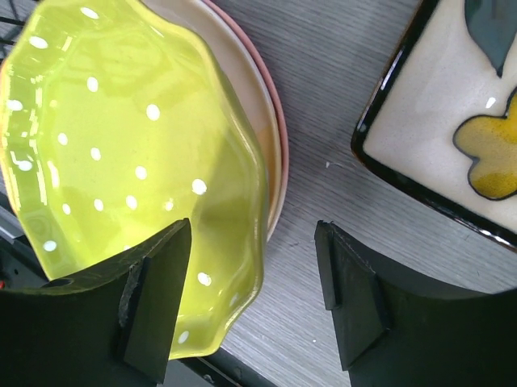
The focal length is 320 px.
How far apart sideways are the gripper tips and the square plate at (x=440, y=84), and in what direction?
right by 2.8 inches
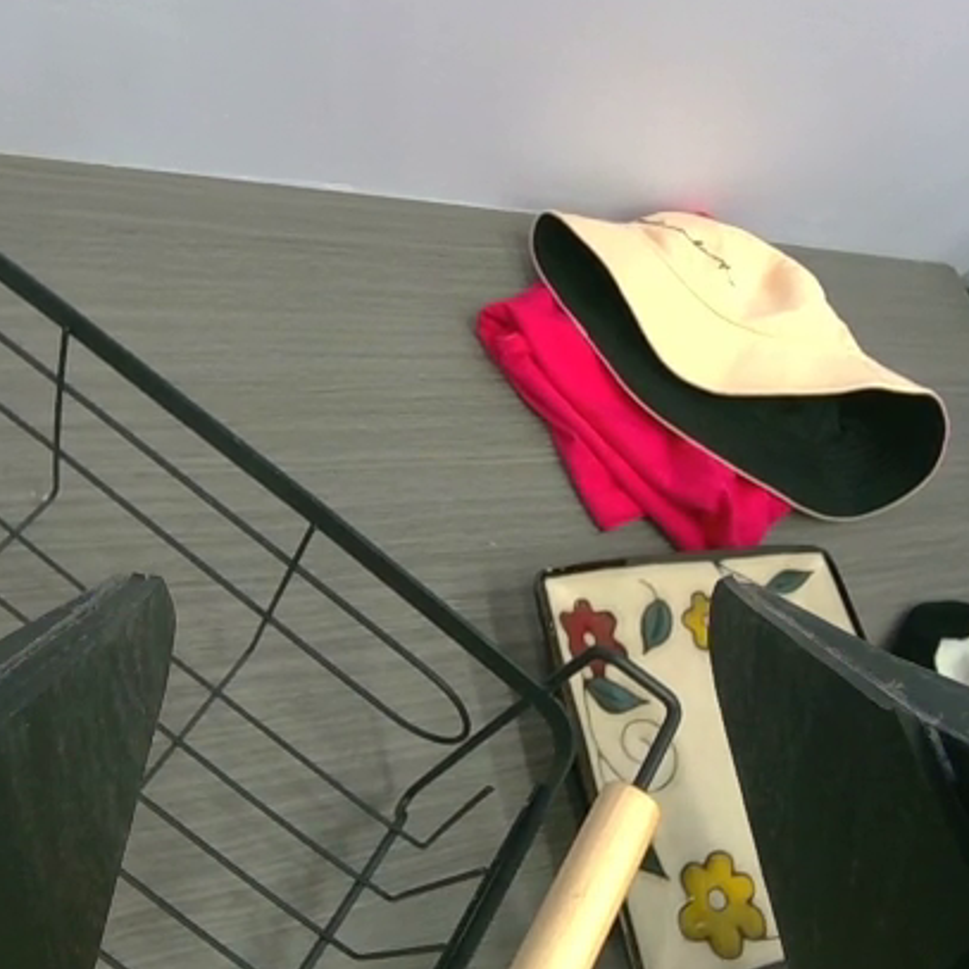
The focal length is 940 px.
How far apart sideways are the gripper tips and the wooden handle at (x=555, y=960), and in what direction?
right by 1.1 inches
